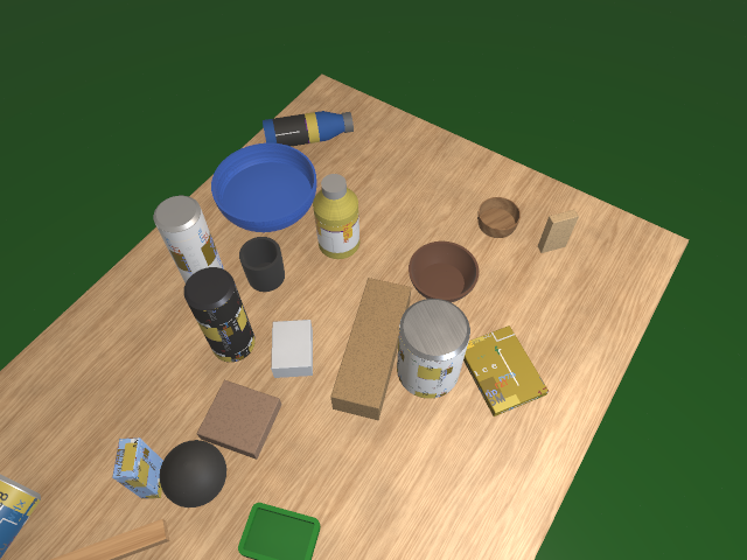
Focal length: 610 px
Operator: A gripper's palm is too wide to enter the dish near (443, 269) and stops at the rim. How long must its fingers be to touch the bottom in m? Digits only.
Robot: 0.029
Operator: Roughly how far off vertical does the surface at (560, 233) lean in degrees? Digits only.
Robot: 0
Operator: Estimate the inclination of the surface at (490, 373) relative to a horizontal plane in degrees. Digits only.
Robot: 0
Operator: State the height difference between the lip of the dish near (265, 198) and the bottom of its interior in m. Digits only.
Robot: 0.030
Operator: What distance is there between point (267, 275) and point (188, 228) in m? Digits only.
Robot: 0.119
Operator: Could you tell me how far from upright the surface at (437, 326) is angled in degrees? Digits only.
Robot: 90
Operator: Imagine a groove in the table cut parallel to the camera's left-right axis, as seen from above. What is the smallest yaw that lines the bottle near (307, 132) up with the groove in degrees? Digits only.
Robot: 12
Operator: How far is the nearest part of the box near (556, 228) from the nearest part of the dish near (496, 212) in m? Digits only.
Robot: 0.036
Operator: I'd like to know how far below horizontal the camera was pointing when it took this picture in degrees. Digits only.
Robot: 57
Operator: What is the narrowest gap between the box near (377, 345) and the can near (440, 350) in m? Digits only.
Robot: 0.004
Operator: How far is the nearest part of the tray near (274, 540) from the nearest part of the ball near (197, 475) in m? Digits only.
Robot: 0.036
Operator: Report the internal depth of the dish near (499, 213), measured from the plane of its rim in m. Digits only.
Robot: 0.020
